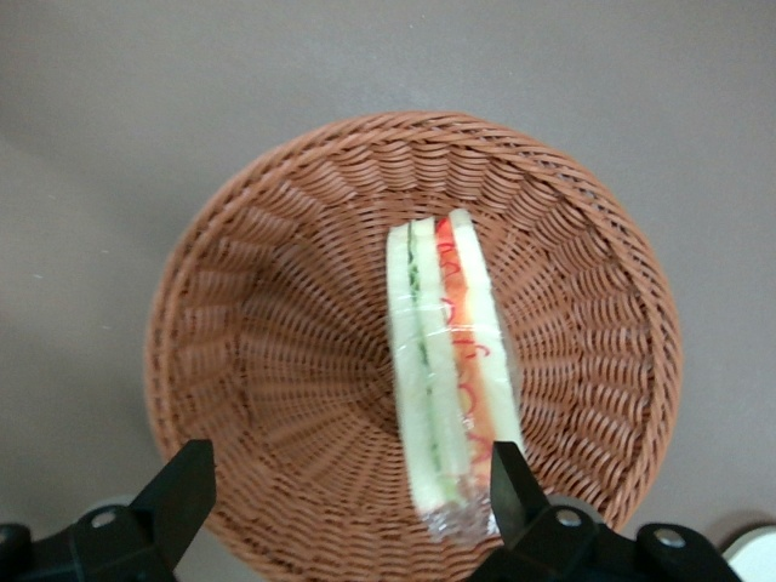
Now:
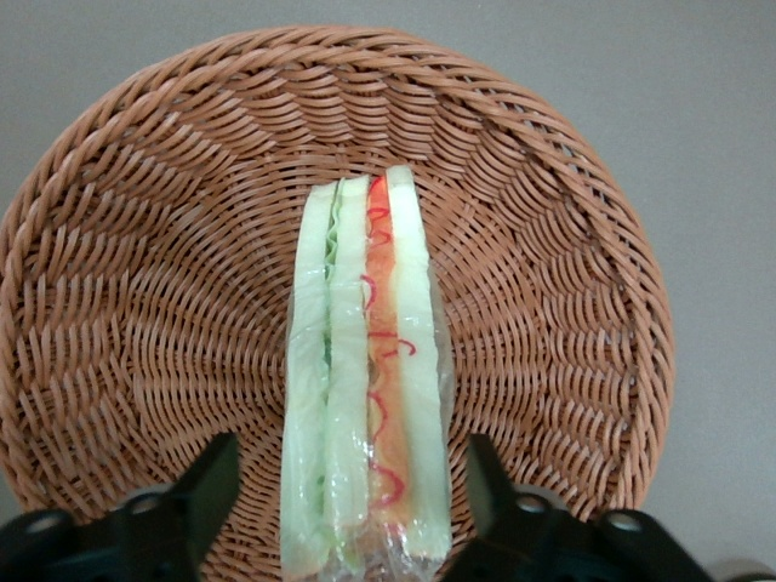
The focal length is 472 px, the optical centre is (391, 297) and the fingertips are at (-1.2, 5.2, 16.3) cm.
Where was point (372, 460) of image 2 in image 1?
[469, 431]
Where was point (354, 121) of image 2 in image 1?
[420, 175]
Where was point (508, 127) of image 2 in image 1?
[544, 180]
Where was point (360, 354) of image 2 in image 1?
[450, 357]
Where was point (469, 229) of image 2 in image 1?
[512, 252]
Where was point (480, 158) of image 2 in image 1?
[520, 199]
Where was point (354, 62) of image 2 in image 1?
[427, 138]
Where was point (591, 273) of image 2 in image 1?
[612, 284]
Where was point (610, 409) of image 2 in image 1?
[633, 389]
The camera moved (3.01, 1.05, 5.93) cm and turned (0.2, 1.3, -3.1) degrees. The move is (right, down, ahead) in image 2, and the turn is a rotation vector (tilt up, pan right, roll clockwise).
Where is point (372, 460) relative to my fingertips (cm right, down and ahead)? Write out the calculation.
Match in image 1: (469, 431)
Lens distortion: small
With the camera's turn undone = (469, 431) rotated by (-0.2, -1.3, 3.1) degrees = (451, 436)
Shift in x = 451 - 372 = 79 px
Pixels from centre = 451 - 391 = 60 px
Depth = (focal length * move right - pixels from centre * move ahead) / shift = (472 * 3.01 - 60 * 5.93) / 79 = (1420.72 - 355.8) / 79 = 1064.92 / 79 = 13.5 cm
Right of the camera = (x - centre x) * depth / focal length = (372 - 391) * 13.5 / 472 = -0.5 cm
Down from the camera = (y - centre y) * depth / focal length = (460 - 297) * 13.5 / 472 = 4.7 cm
From the fingertips = (right, down, depth) - fingertips = (-0.5, 4.7, 13.5) - (-1.2, 5.2, 16.3) = (0.7, -0.5, -2.8) cm
Is that point where the fingertips would close? maybe
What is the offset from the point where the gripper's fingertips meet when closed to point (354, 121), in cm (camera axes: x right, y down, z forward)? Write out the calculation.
Match in image 1: (420, 175)
Lens distortion: small
With the camera's turn undone = (420, 175) rotated by (-0.2, -1.3, 3.1) degrees = (416, 178)
Shift in x = 416 - 354 = 62 px
Pixels from centre = 416 - 391 = 25 px
Depth = (focal length * move right - pixels from centre * move ahead) / shift = (472 * 3.01 - 25 * 5.93) / 62 = (1420.72 - 148.25) / 62 = 1272.47 / 62 = 20.5 cm
Right of the camera = (x - centre x) * depth / focal length = (354 - 391) * 20.5 / 472 = -1.6 cm
Down from the camera = (y - centre y) * depth / focal length = (121 - 297) * 20.5 / 472 = -7.6 cm
From the fingertips = (right, down, depth) - fingertips = (-1.6, -7.6, 20.5) - (-1.2, 5.2, 16.3) = (-0.4, -12.8, 4.2) cm
Is that point where the fingertips would close? no
